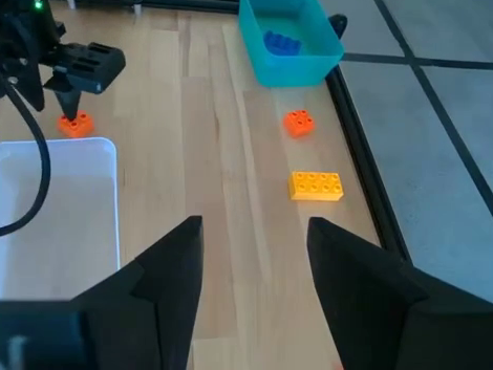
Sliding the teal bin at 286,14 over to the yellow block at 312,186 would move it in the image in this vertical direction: down.
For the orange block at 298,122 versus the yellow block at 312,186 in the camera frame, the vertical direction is up.
